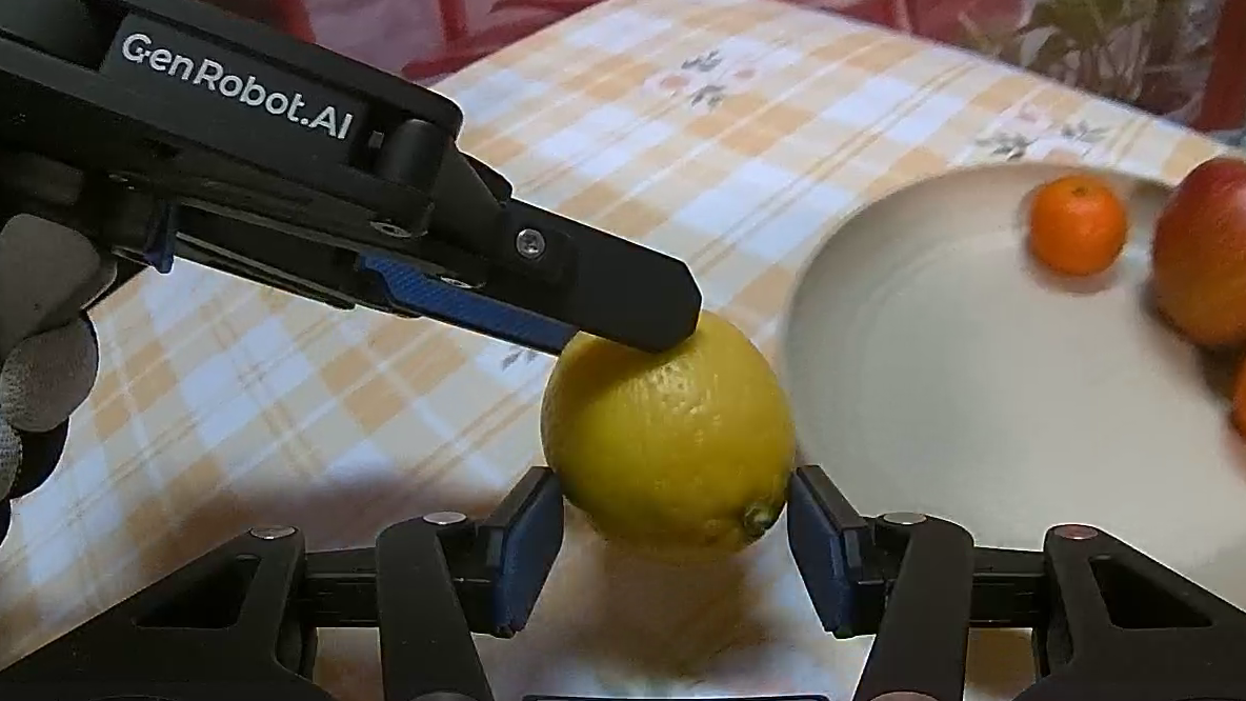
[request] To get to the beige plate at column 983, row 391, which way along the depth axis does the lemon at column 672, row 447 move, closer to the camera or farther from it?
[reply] farther
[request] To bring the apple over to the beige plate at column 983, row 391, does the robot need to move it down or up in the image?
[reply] down
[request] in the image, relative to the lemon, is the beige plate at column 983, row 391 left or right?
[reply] right
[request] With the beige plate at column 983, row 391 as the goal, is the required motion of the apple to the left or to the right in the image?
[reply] left
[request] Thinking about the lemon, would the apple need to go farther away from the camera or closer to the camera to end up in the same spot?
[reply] closer
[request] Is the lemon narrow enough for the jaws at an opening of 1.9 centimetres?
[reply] no
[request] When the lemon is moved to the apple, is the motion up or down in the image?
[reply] up
